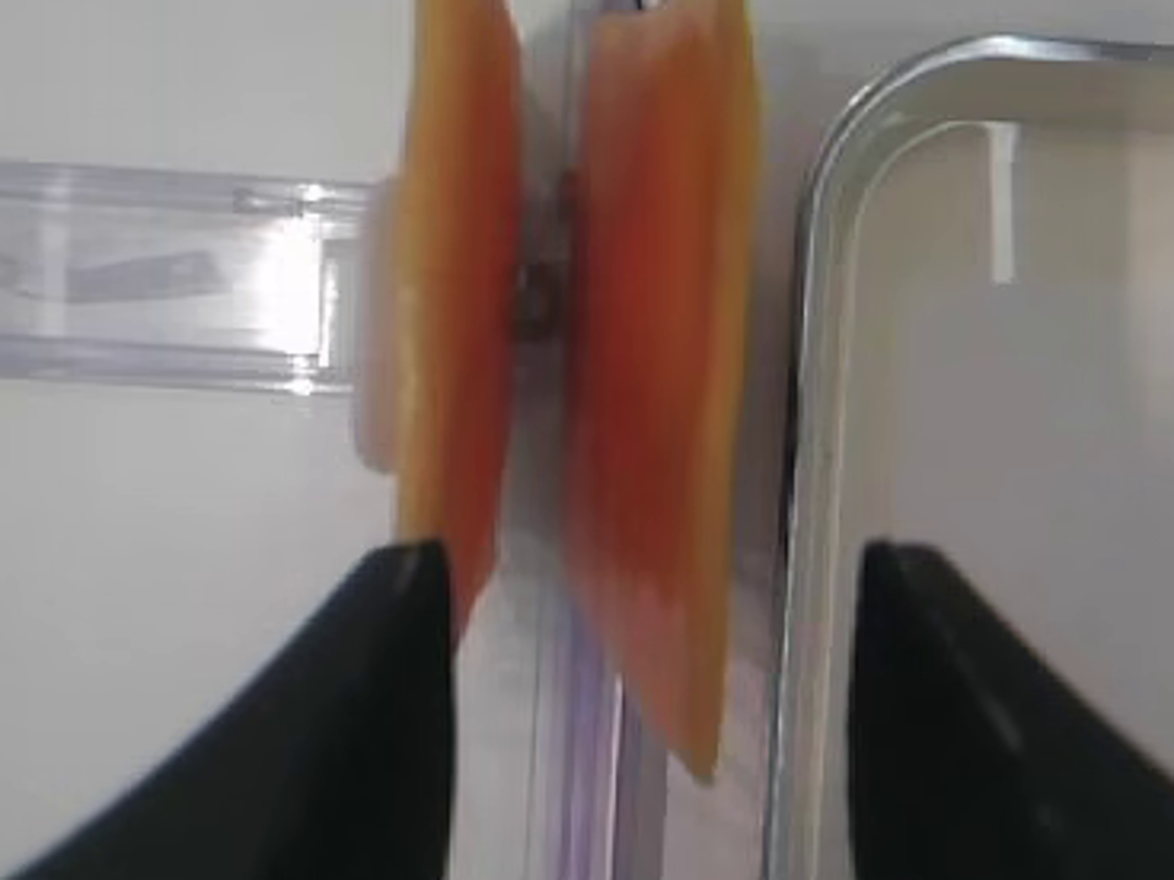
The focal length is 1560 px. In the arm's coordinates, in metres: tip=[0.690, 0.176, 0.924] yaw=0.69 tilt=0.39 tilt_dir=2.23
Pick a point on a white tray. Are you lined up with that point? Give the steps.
White tray: pixel (811, 381)
Where the gripper would land: (644, 513)
Gap right in the image ≈ 0.029 m
Gap up in the image ≈ 0.008 m
Image right, in the arm's axes = (cos(yaw), sin(yaw)) = (cos(0.69), sin(0.69)) = (0.771, 0.637)
Image up, in the arm's axes = (-sin(yaw), cos(yaw)) = (-0.637, 0.771)
Move = gap right * image right + gap up * image up = 0.029 * (0.771, 0.637) + 0.008 * (-0.637, 0.771) = (0.017, 0.025) m
New position = tip + move = (0.690, 0.176) + (0.017, 0.025) = (0.707, 0.201) m
Length of the move = sqrt(0.017^2 + 0.025^2) = 0.030 m
Lined up (within 0.02 m)? 0.030 >= 0.02, so no
